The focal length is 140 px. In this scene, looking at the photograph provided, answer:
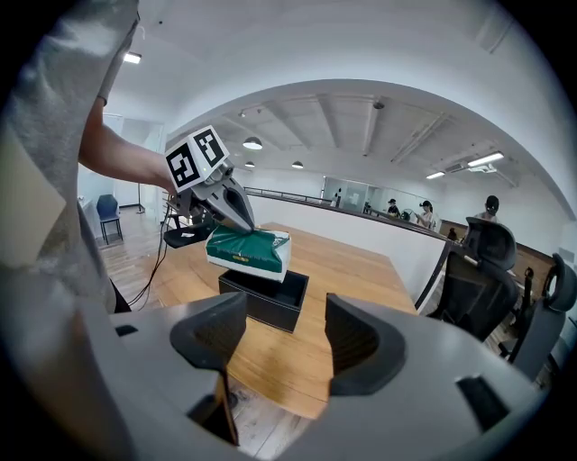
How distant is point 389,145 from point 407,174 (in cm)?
164.8

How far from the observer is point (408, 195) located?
188.07 inches

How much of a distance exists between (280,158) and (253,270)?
7.404 m

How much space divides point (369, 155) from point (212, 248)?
6.839m

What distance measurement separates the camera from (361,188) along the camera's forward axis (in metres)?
5.768

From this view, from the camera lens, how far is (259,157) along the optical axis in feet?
22.104

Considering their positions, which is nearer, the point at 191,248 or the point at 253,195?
the point at 191,248

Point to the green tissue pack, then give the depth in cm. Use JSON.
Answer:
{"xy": [244, 249], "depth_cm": 22.7}

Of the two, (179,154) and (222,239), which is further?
(222,239)

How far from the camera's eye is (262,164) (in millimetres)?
6844

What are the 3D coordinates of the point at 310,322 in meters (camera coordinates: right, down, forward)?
(0.054, 0.256, 0.321)

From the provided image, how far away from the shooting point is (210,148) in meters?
0.174

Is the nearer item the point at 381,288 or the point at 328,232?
the point at 381,288

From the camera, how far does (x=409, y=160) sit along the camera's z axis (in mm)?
4367

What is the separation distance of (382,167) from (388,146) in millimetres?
1065

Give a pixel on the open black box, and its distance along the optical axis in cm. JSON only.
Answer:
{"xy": [262, 298], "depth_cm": 27.5}

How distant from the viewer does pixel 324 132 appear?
178.13 inches

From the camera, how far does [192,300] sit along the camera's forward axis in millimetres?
304

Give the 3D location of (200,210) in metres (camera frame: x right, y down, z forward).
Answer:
(-0.168, -0.033, 0.227)
